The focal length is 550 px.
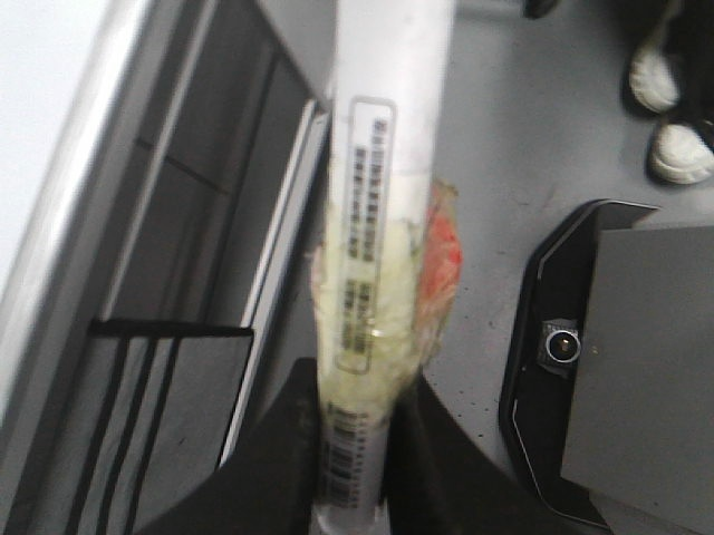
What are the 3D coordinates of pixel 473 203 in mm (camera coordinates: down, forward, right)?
(-81, 1069, 225)

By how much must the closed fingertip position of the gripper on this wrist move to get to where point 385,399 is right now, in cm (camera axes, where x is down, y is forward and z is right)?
(-0.7, -2.3, 0.5)

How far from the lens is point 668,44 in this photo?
0.92 metres

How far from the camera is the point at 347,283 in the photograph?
0.275ft

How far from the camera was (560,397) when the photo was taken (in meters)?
0.85

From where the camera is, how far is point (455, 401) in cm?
101.2

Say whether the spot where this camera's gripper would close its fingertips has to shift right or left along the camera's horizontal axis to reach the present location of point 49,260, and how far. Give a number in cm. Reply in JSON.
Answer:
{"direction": "left", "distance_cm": 16.3}

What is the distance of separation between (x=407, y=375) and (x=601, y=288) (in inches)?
30.14

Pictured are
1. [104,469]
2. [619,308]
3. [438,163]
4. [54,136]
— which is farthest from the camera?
[438,163]

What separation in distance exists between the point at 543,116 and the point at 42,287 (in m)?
0.97

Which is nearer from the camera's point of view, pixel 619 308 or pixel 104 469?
pixel 104 469

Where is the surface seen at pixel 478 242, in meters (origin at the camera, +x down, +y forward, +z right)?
(-0.005, 1.052, 0.230)

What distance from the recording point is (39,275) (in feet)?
0.96

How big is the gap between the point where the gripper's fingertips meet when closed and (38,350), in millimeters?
264

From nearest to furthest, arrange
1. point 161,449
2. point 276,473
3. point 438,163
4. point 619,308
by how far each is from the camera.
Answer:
point 276,473 → point 161,449 → point 619,308 → point 438,163

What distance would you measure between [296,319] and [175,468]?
1.842 feet

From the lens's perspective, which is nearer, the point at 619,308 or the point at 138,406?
the point at 138,406

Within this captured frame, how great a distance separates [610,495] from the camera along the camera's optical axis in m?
0.66

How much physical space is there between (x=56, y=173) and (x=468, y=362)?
0.85 meters

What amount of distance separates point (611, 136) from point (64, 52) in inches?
38.24

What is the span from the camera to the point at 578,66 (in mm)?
1068

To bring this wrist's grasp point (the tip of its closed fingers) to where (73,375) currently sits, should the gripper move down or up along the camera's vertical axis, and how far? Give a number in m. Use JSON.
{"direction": "down", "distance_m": 0.058}

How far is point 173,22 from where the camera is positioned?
394mm

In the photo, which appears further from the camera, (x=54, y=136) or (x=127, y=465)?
(x=127, y=465)

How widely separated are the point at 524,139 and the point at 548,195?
0.394 feet

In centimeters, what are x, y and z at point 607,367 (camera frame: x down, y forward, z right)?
(15.9, 72.2, 32.5)

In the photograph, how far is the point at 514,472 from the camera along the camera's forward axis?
96.8cm
